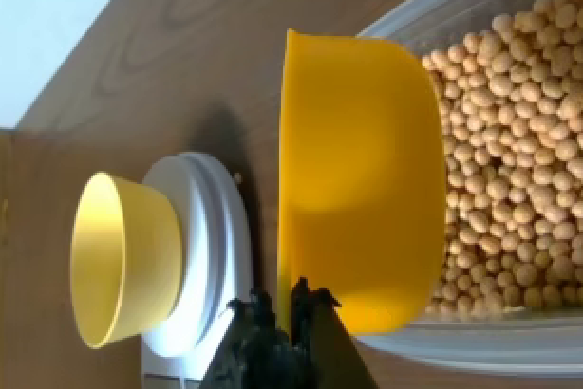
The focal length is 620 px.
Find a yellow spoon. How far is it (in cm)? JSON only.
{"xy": [363, 169], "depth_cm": 11.3}
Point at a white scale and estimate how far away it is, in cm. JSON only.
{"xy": [187, 175], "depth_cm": 42.6}
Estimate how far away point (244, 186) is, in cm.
43.3
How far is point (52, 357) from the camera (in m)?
0.788
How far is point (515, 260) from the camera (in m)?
0.204
